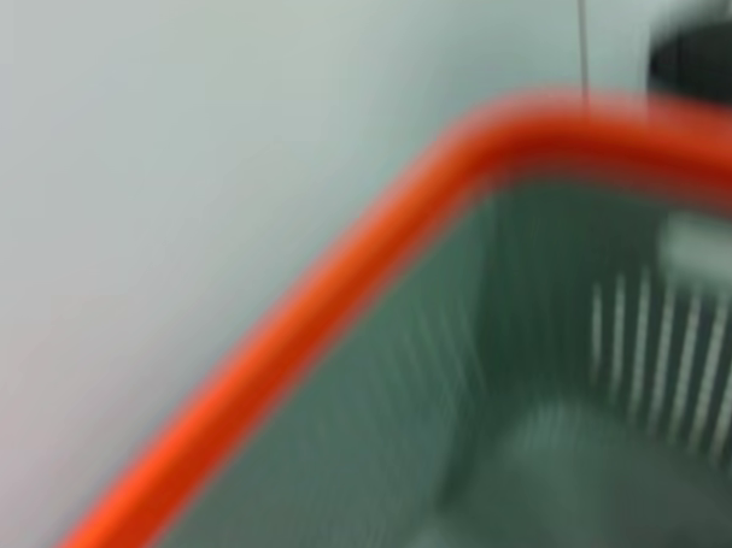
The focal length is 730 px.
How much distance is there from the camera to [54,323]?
0.25 meters

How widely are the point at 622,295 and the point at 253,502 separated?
0.17 meters

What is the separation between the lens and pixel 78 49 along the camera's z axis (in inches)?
8.60

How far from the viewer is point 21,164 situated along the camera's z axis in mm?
219

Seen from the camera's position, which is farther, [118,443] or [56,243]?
[118,443]

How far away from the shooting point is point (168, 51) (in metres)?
0.24

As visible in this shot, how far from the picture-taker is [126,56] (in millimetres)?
230

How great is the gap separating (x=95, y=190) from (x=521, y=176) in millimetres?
165

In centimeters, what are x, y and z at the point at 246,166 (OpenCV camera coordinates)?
(-4.6, -4.1, 28.2)

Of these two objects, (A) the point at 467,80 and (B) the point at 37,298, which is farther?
(A) the point at 467,80

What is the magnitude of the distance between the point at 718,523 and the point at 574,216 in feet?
0.61

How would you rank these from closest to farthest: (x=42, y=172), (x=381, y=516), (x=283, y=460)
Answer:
(x=42, y=172), (x=283, y=460), (x=381, y=516)

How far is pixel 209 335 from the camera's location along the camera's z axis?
30.0cm

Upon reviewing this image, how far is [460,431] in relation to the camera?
37.2cm

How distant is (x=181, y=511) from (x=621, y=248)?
0.20 m

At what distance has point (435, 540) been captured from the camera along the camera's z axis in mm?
394

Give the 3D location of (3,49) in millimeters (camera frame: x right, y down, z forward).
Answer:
(-100, -62, 203)

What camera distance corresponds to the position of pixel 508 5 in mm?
365

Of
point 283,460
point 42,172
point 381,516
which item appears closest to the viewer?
point 42,172

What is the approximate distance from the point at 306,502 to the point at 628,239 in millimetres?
168

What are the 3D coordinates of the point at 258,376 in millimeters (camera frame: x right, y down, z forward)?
(-38, 36, 257)

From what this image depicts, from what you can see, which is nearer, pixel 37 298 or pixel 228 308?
pixel 37 298

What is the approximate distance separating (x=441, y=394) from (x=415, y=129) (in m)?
0.12
